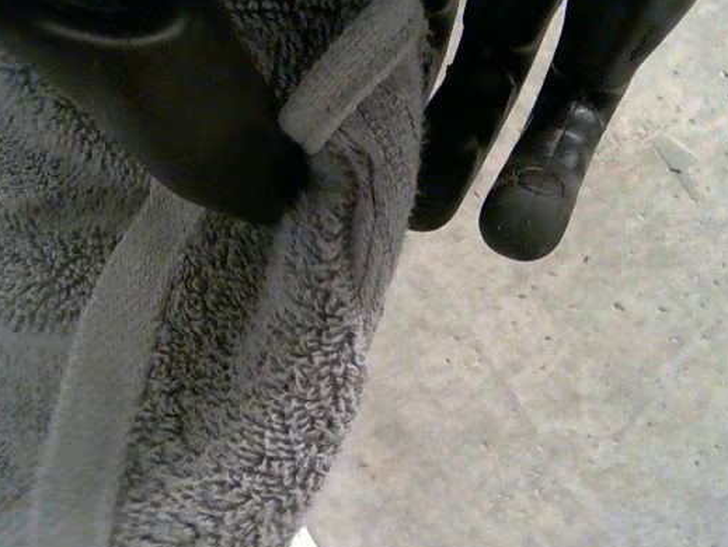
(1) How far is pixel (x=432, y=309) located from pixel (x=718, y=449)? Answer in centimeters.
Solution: 31.1 cm
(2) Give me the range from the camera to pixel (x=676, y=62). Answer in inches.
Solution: 21.6 in
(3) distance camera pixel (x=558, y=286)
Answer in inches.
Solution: 23.2 in
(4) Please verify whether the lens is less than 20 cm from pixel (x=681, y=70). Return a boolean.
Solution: False
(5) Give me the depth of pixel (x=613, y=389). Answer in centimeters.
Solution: 57.8 cm
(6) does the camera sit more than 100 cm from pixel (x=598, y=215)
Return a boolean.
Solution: False
